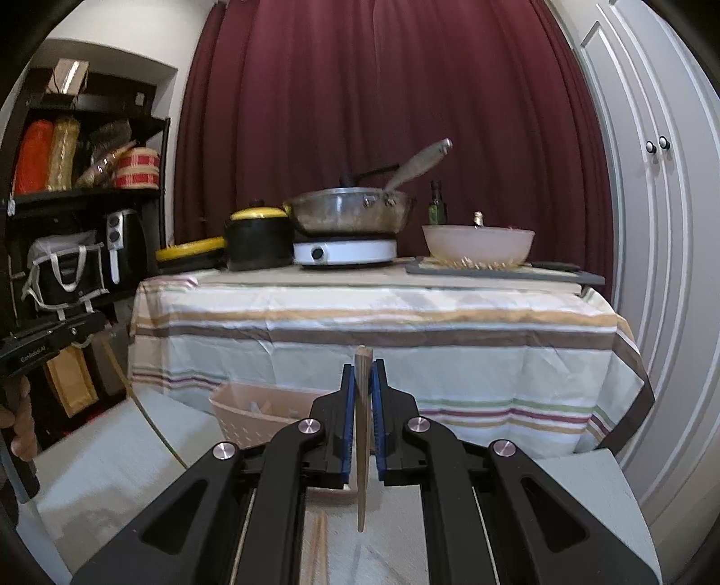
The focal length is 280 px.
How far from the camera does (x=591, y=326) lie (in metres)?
0.326

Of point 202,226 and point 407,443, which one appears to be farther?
point 202,226

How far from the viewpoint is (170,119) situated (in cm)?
81.8

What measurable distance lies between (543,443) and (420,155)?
1.720ft

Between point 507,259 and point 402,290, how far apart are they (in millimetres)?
205

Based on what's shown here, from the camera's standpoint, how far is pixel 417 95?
764 mm

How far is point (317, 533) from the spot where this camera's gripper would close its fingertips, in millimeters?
270

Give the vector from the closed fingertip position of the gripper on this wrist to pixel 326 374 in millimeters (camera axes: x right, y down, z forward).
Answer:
(-65, 90, 352)

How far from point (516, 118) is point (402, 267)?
0.719 meters

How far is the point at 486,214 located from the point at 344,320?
66.9cm

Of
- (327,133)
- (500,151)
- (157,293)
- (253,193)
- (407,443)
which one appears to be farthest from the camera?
(253,193)

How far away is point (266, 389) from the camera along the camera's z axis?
33.5cm

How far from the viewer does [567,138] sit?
21.34 inches

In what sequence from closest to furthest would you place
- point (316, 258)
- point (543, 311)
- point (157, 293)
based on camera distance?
point (543, 311)
point (316, 258)
point (157, 293)

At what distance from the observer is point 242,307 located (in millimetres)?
524

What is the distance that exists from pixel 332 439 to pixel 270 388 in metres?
0.292

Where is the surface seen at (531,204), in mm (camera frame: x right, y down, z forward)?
(571, -336, 761)

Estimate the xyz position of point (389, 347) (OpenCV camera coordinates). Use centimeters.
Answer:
(4.3, 7.0, 43.6)

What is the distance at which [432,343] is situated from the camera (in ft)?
1.359

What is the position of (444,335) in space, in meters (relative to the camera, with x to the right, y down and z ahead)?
(0.125, 0.050, 0.406)

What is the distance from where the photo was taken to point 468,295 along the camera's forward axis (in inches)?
16.81

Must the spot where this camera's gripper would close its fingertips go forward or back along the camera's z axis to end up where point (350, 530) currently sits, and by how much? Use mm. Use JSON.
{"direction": "forward", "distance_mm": 118}

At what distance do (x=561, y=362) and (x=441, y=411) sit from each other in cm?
22.0

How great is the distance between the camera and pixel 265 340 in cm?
50.4

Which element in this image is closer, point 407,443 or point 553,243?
point 407,443

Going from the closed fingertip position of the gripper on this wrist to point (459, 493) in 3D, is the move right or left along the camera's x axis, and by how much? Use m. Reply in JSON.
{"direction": "right", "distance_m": 0.021}
